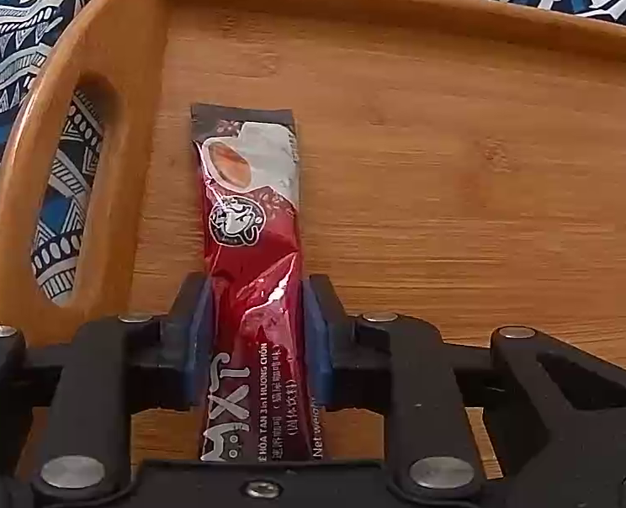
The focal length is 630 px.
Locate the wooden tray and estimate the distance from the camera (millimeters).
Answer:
(476, 146), 237 millimeters

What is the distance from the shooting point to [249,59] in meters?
0.24

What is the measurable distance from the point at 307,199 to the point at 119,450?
0.486ft

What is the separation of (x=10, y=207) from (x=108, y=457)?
0.10 metres

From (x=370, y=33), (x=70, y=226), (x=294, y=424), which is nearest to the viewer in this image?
(x=294, y=424)

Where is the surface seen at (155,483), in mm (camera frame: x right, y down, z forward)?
(-16, 25, 64)

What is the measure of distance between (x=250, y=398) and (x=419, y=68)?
0.17 metres

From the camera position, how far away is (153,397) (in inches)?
3.89

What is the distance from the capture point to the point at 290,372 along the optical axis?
15.7 cm

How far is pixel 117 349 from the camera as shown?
9.1 centimetres

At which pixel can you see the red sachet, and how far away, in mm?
[256, 272], 172 mm

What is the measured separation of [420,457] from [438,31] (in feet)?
0.79

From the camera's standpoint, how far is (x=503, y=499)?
0.202 feet

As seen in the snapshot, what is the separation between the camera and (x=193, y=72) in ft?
0.76

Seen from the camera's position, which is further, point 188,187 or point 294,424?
point 188,187

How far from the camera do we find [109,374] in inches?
3.31

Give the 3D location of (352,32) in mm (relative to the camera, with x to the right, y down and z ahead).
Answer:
(18, -95, 261)

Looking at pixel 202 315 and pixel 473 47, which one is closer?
pixel 202 315

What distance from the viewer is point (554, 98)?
0.26 metres
